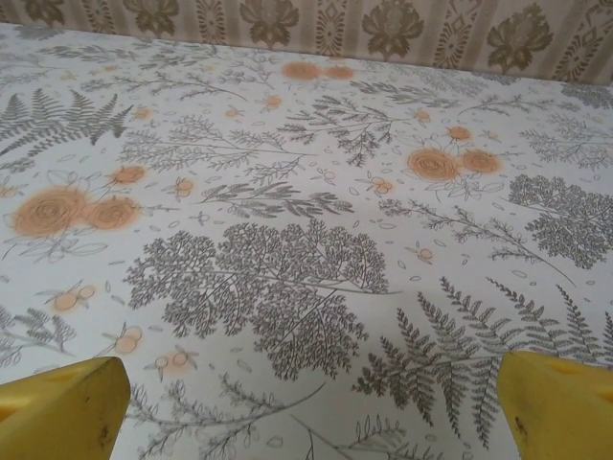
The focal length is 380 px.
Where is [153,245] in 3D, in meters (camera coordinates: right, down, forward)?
(-0.099, 0.010, 0.237)

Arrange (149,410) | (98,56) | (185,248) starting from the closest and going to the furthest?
(149,410)
(185,248)
(98,56)

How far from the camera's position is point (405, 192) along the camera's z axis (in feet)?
0.92

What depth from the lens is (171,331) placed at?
201 mm

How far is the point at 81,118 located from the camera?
32.2cm

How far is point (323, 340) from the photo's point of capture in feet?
0.66

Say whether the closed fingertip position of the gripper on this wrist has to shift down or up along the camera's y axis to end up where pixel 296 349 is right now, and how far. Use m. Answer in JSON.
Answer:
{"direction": "down", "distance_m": 0.028}

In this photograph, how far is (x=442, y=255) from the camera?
24.3cm

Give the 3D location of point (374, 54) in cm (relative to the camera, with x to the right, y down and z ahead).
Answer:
(7.8, -21.2, 45.0)

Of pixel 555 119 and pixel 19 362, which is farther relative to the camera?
pixel 555 119

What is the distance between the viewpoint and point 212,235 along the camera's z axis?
245 millimetres

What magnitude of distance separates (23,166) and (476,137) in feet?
1.21

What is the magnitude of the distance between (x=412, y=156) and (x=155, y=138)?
21.3 centimetres

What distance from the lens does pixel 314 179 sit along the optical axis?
28.5cm

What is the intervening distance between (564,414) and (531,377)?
0.034ft

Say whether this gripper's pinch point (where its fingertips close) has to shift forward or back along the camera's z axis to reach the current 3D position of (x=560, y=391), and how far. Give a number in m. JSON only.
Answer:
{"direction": "back", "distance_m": 0.021}

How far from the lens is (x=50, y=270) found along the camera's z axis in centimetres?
22.2

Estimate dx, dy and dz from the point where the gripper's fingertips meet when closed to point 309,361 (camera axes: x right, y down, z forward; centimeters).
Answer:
(-0.1, 3.3, 10.1)

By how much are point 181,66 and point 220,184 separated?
0.621 feet

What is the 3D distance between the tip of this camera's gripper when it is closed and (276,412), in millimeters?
100

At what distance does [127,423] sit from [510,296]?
0.22 meters

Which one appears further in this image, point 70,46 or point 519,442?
point 70,46

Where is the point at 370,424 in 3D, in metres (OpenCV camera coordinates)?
(0.029, 0.092, 0.176)

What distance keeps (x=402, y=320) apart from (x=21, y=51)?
18.55 inches

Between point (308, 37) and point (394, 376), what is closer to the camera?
point (394, 376)

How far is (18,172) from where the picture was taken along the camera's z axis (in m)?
0.28

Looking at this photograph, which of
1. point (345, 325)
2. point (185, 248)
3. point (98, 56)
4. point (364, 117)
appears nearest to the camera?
point (345, 325)
